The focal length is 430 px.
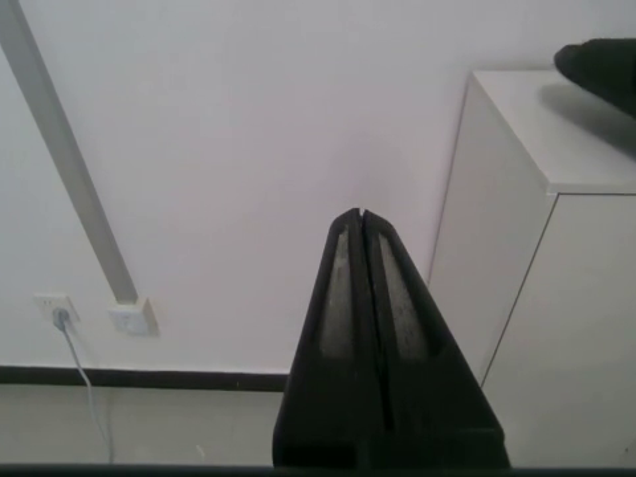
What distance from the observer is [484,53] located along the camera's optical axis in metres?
0.577

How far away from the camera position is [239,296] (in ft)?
2.919

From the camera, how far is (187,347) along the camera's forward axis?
3.301 feet

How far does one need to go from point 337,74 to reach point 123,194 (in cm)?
40.9

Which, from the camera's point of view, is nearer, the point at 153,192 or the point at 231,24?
the point at 231,24

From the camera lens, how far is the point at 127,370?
3.503ft

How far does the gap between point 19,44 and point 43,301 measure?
1.789ft

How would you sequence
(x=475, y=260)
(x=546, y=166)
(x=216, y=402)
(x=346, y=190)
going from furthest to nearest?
(x=216, y=402) → (x=346, y=190) → (x=475, y=260) → (x=546, y=166)

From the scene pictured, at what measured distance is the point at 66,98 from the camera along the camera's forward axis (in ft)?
2.114

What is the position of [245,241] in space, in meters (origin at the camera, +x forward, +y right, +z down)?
(0.797, -0.131, 0.006)

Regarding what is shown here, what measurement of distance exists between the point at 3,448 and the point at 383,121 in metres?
1.126

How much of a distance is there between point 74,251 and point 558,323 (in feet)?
2.657

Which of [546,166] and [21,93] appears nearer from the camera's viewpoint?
[546,166]

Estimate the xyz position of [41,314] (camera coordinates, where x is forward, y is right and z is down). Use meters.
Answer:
(0.958, -0.602, 0.166)

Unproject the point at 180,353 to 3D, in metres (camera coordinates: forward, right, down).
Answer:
(1.022, -0.320, 0.268)

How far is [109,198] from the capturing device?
74.8 centimetres

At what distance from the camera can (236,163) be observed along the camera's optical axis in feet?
2.283

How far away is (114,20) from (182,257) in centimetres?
40.8

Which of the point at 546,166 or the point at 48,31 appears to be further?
the point at 48,31

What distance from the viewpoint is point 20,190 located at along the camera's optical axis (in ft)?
2.460

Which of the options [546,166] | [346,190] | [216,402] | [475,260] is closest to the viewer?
[546,166]

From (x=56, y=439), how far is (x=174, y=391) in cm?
27.8

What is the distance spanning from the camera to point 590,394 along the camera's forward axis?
55.6cm
